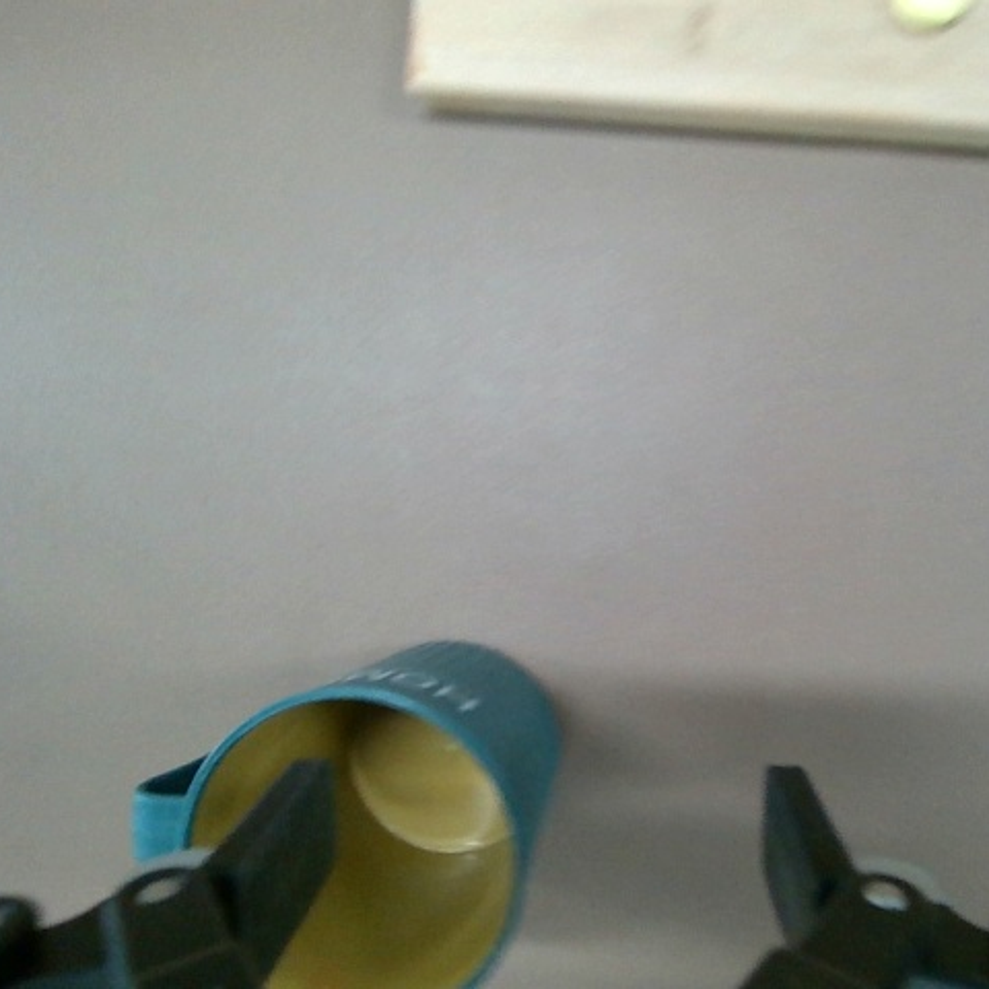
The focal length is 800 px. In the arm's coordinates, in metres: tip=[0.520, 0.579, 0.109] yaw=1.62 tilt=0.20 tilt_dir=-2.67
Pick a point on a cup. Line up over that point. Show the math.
Cup: pixel (460, 856)
Where the gripper would land: (602, 688)
Gap right in the image ≈ -0.049 m
Gap up in the image ≈ -0.057 m
Image right, in the arm's axes = (cos(yaw), sin(yaw)) = (cos(1.62), sin(1.62)) = (-0.049, 0.999)
Image up, in the arm's axes = (-sin(yaw), cos(yaw)) = (-0.999, -0.049)
Move = gap right × image right + gap up × image up = -0.049 × (-0.049, 0.999) + (-0.057) × (-0.999, -0.049) = (0.059, -0.046) m
New position = tip + move = (0.520, 0.579) + (0.059, -0.046) = (0.579, 0.533) m
Length of the move = √(0.059² + (-0.046)²) = 0.075 m
Lined up to begin with (within 0.02 m)? 0.075 ≥ 0.02, so no
